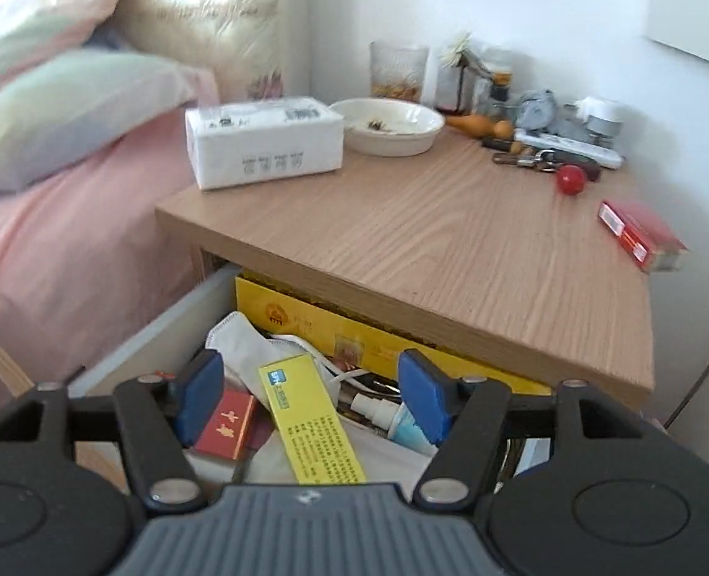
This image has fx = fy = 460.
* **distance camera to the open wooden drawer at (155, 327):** 13.8 inches
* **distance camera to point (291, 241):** 13.0 inches
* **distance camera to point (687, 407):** 27.1 inches
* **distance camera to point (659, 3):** 15.9 inches
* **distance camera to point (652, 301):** 25.8 inches
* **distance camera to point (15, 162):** 15.2 inches
